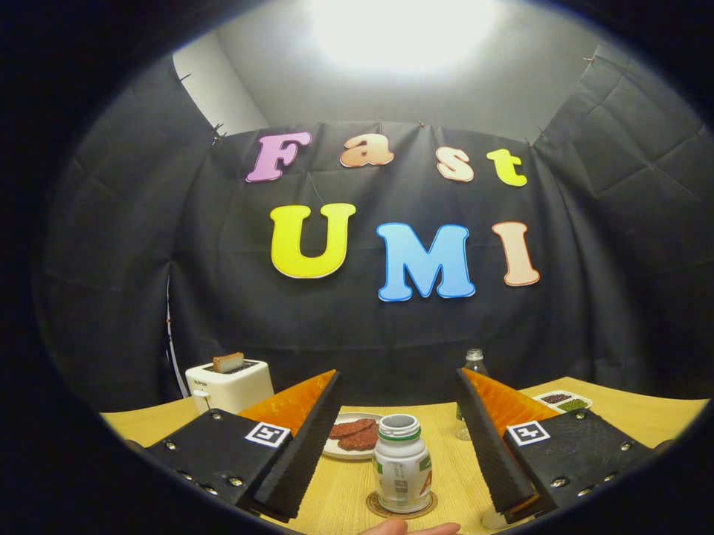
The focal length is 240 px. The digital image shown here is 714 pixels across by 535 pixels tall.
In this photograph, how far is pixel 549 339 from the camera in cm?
66.0

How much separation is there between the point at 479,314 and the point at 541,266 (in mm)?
353

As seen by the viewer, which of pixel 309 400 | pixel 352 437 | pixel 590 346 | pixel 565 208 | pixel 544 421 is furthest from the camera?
pixel 565 208

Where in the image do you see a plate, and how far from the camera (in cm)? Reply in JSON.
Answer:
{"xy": [334, 449], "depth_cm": 31.0}

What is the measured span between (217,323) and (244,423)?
33.05 inches

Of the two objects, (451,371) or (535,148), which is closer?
(451,371)

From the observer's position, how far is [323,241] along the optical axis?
0.842 meters

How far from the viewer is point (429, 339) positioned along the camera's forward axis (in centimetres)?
72.3

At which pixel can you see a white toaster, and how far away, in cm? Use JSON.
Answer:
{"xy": [228, 385], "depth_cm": 34.6}

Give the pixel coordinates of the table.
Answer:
(612, 412)

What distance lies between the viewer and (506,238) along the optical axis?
0.791 metres

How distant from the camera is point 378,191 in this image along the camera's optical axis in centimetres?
90.1

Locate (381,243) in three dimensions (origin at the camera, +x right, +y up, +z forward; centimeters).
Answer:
(8.1, 9.5, 83.2)

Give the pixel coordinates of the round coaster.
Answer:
[401, 514]

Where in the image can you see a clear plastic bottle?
(475,362)

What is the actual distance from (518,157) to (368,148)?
0.749m

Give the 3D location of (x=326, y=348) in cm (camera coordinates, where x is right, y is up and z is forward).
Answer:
(-10.3, -28.9, 73.2)

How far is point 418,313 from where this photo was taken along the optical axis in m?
0.751

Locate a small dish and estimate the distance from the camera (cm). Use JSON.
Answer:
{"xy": [564, 401], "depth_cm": 32.4}

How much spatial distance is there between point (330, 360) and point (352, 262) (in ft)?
1.224

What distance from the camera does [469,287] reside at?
0.759m

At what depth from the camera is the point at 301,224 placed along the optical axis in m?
0.861
